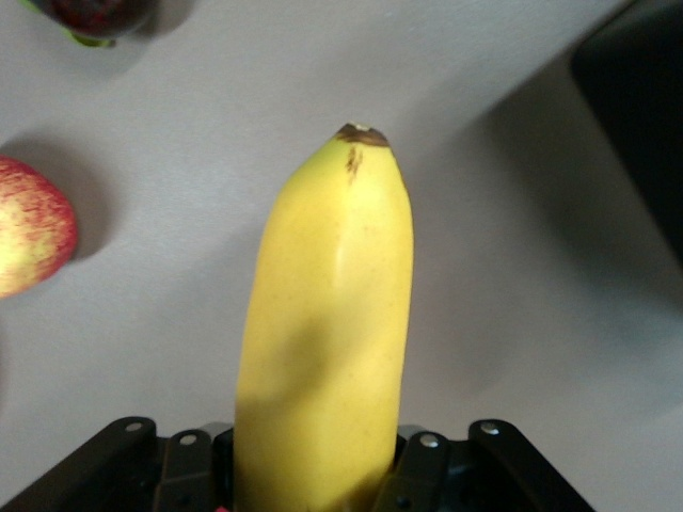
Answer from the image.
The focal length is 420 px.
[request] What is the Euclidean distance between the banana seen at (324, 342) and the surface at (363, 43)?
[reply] 18.0 centimeters
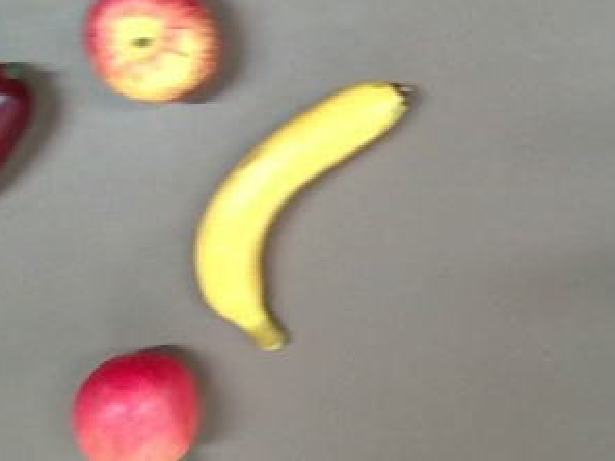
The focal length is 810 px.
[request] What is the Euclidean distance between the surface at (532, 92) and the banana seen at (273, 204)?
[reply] 17.7 centimeters
